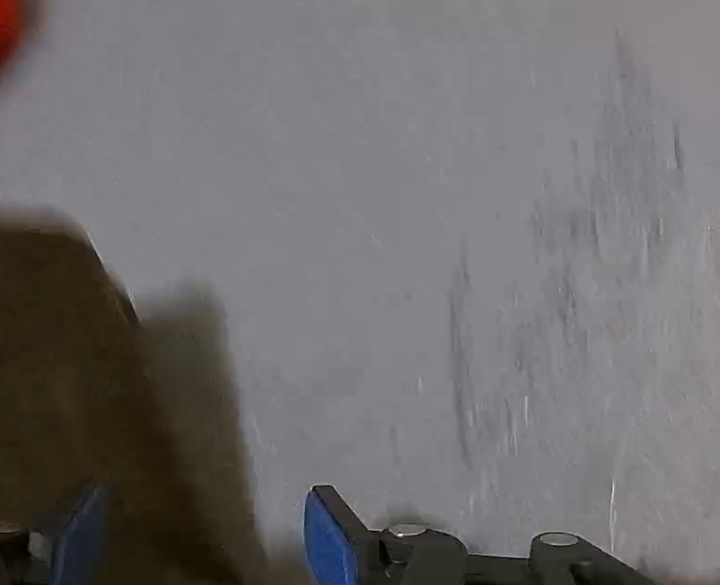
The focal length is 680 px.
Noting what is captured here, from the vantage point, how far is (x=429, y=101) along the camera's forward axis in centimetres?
23.4

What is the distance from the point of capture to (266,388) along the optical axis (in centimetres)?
19.8

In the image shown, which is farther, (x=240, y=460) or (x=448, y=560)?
(x=240, y=460)

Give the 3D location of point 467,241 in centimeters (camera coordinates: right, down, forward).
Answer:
(3.0, -1.4, 19.2)

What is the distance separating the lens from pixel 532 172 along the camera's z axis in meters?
0.194

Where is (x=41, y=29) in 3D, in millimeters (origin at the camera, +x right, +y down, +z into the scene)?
(-299, -266, 591)

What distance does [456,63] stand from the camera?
0.238m

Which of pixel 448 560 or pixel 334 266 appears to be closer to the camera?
pixel 448 560

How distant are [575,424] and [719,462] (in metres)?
0.035

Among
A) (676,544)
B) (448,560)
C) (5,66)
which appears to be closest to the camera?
(448,560)

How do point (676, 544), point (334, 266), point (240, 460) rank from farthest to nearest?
point (334, 266), point (240, 460), point (676, 544)

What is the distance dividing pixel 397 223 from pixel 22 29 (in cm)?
63.5

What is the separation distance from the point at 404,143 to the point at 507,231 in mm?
58

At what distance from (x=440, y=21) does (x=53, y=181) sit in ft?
0.773

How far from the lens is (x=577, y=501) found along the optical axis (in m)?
0.137

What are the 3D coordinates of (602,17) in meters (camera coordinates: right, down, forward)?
(0.087, -0.093, 0.214)

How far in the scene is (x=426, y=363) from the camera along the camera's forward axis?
17.7 centimetres

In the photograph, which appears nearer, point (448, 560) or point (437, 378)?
point (448, 560)

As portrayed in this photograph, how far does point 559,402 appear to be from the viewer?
0.153 metres

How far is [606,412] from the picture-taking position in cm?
14.6

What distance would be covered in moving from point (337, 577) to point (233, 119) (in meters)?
0.237

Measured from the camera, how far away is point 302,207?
23.6 cm

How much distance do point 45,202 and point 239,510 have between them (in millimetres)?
257
